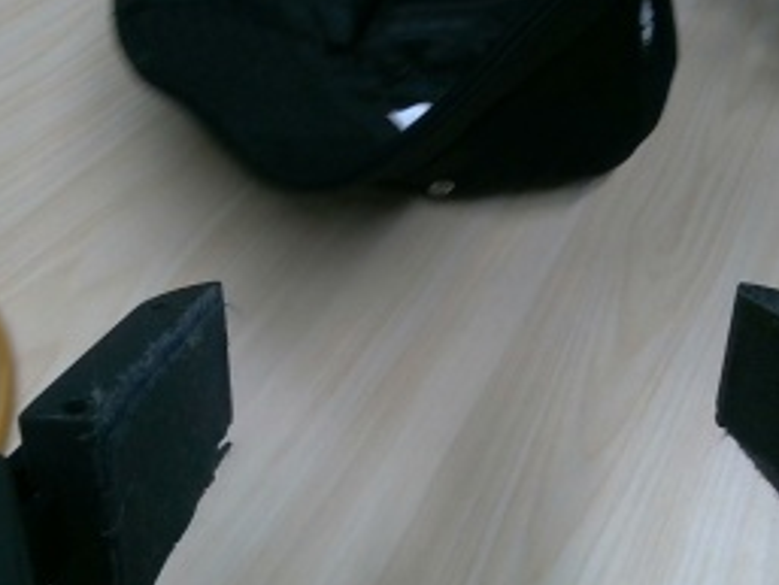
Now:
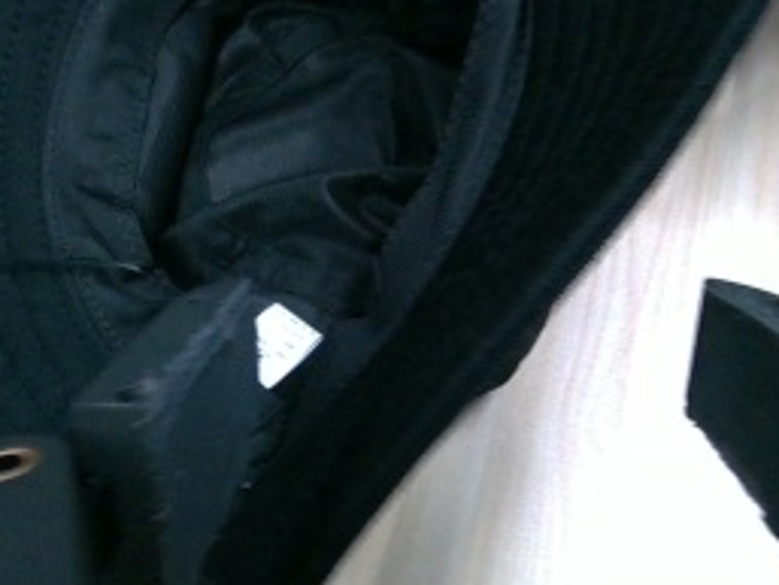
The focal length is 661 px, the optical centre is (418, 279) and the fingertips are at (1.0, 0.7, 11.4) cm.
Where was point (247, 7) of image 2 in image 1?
out of view
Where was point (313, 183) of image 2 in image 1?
[469, 37]
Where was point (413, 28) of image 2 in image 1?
out of view
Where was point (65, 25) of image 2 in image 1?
out of view
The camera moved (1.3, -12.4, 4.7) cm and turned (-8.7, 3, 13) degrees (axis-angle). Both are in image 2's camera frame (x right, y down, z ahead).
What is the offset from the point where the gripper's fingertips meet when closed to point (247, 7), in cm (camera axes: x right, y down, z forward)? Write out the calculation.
In image 1: out of view, so can't triangulate
Depth by eye ≈ 28.2 cm
Right of the camera = (x - centre x) × depth / focal length = (247 - 418) × 28.2 / 661 = -7.3 cm
Down from the camera = (y - centre y) × depth / focal length = (7 - 279) × 28.2 / 661 = -11.6 cm
Offset = (right, down, depth) - fingertips = (-7.3, -11.6, 28.2) - (1.0, 0.7, 11.4) = (-8.3, -12.3, 16.8) cm
Would closing now pinch that exact spot? no
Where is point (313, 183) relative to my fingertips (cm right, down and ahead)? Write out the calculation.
In image 1: (469, 37)
Lens distortion: small
Corrected for the turn = (469, 37) rotated by (8.7, -3, -13) degrees = (365, -85)
Disparity in y = -85 - 183 = -268 px
Pixels from centre = -85 - 279 = -364 px
Depth = (focal length × move down - pixels from centre × move ahead) / disparity = (661 × (-12.4) - (-364) × 4.7) / (-268) = (-8196.4 - (-1710.8)) / (-268) = -6485.6 / (-268) = 24.2 cm
Right of the camera = (x - centre x) × depth / focal length = (313 - 418) × 24.2 / 661 = -3.8 cm
Down from the camera = (y - centre y) × depth / focal length = (183 - 279) × 24.2 / 661 = -3.5 cm
Offset = (right, down, depth) - fingertips = (-3.8, -3.5, 24.2) - (1.0, 0.7, 11.4) = (-4.8, -4.2, 12.8) cm
Would closing now pinch that exact spot? no
